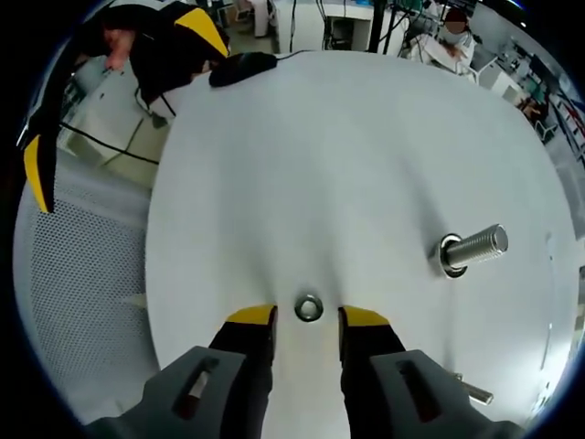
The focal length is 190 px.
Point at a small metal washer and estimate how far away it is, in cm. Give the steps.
Location: (309, 309)
Opposite edges: (294, 307), (323, 307)
Span in pixels = 323 - 294 = 29 px
True span ≈ 1.9 cm
Distance from the camera = focal length × true span / span in pixels = 190 × 1.9 / 29 = 12.4 cm
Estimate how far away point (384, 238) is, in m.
0.14
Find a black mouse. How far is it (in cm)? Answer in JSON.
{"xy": [242, 66], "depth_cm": 20.2}
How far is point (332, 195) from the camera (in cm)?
15.0
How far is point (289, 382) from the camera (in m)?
0.10
